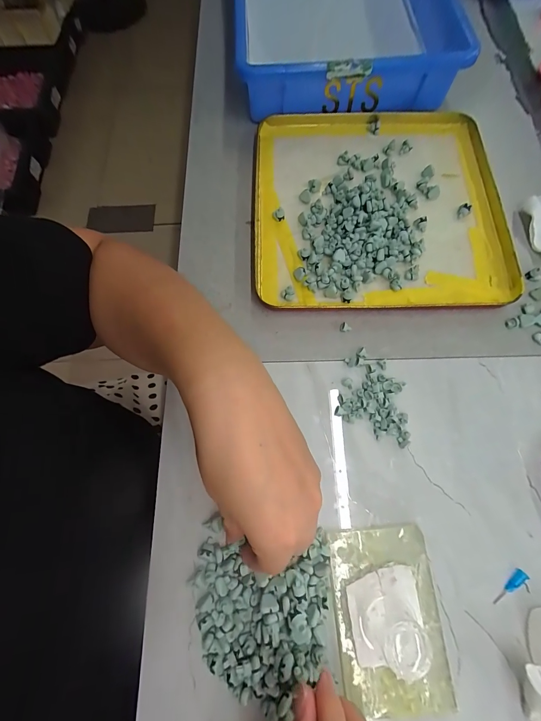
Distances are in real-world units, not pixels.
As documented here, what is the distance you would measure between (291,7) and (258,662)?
0.574 m

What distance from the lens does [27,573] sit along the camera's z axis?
0.396 meters

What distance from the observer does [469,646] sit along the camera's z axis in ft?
0.703

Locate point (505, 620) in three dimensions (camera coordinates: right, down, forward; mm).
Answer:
(160, 177, 219)

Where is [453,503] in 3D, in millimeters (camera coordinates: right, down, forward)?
(139, 109, 244)

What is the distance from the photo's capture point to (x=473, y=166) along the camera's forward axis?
0.339 meters

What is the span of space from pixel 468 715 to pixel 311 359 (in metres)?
0.253

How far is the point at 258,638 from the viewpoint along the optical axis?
213mm

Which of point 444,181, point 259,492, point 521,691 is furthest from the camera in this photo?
point 444,181

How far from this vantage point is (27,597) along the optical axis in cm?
39.1

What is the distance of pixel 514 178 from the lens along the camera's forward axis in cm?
33.2

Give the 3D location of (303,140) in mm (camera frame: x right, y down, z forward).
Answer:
(38, -251, 366)

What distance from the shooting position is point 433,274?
0.298m

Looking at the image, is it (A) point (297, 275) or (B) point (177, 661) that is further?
(A) point (297, 275)

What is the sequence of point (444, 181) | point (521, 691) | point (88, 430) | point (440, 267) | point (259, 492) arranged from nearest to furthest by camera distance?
point (259, 492) < point (521, 691) < point (440, 267) < point (444, 181) < point (88, 430)

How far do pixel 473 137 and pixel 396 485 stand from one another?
0.374 metres

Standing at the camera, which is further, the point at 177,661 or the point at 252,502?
the point at 177,661

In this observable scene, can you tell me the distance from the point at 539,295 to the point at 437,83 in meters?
0.245

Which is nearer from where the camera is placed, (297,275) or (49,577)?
(297,275)

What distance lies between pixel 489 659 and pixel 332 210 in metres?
0.372

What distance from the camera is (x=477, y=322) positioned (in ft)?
0.939

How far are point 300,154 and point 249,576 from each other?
16.12 inches

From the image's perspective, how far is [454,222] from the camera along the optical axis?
320 mm
